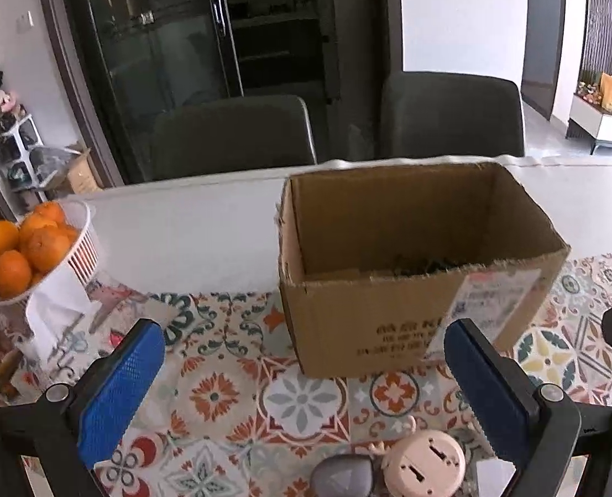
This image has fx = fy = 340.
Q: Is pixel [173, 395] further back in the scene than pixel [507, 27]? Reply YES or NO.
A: NO
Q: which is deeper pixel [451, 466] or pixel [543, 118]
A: pixel [543, 118]
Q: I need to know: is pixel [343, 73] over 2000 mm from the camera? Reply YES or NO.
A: NO
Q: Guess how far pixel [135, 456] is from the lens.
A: 279 mm
